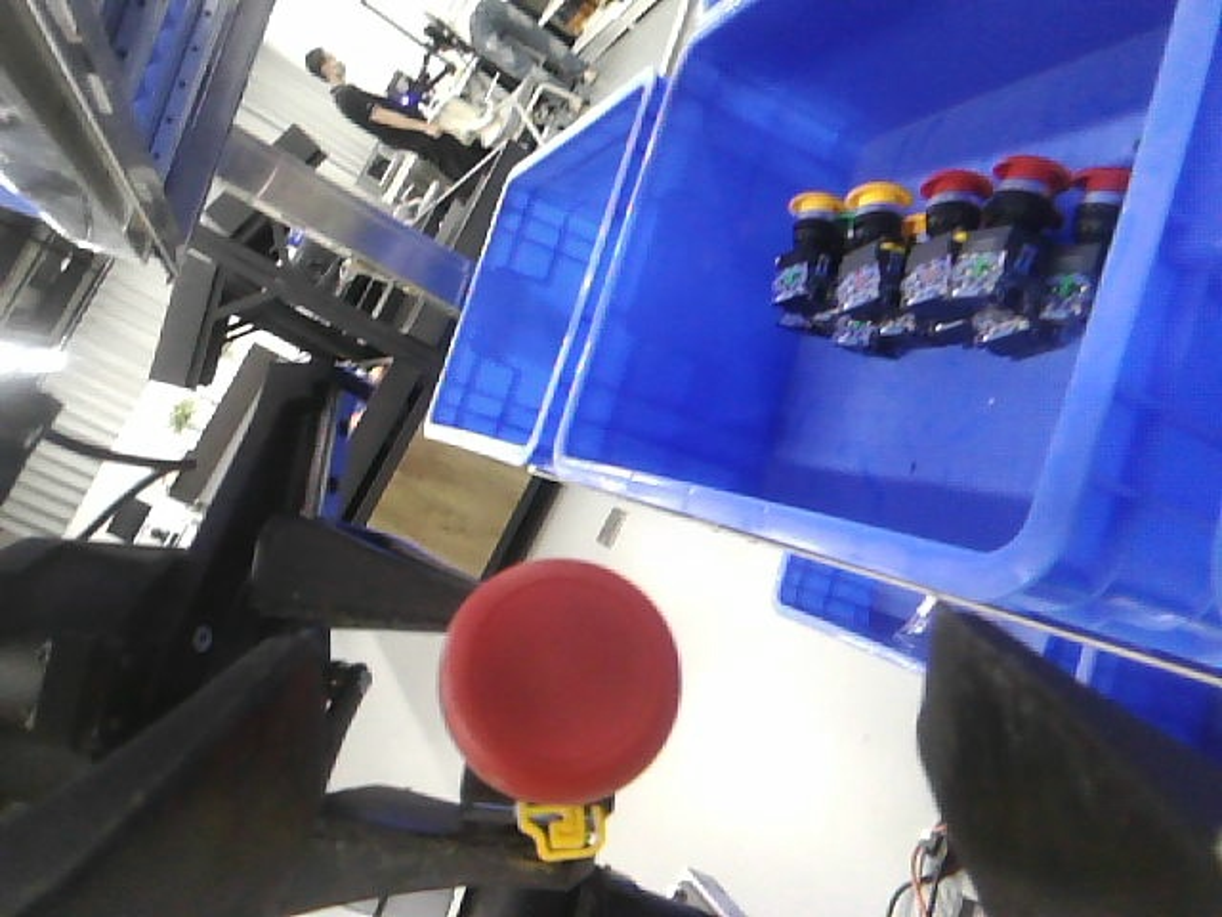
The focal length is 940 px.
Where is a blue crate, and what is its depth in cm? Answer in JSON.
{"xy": [537, 285], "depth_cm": 111.4}
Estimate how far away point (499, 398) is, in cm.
110.6
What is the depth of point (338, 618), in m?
0.201
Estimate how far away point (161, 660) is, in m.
0.201
